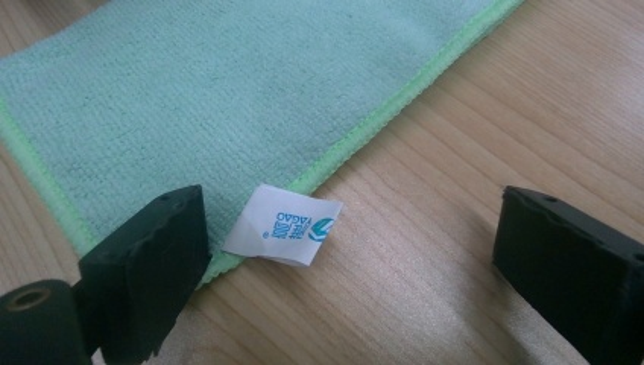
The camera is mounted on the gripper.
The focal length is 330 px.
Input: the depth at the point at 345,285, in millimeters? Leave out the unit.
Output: 96
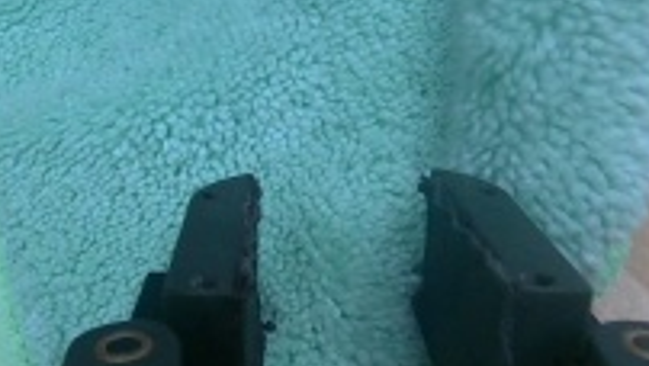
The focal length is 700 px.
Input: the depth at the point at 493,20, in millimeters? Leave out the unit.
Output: 104
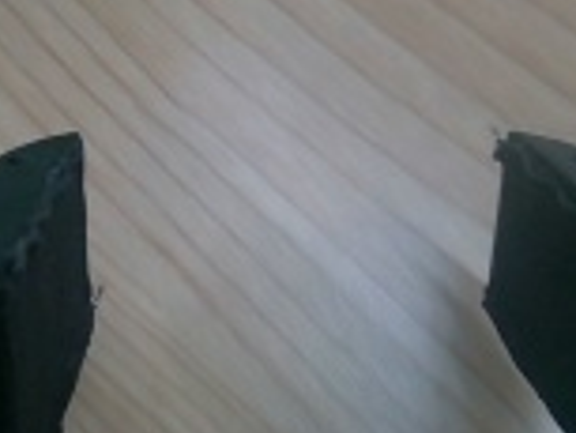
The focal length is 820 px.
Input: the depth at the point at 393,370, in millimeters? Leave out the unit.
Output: 120
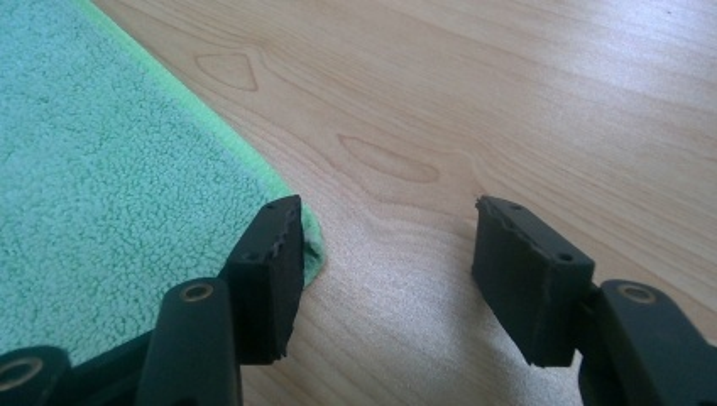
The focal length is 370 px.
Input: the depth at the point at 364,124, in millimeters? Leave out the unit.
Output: 129
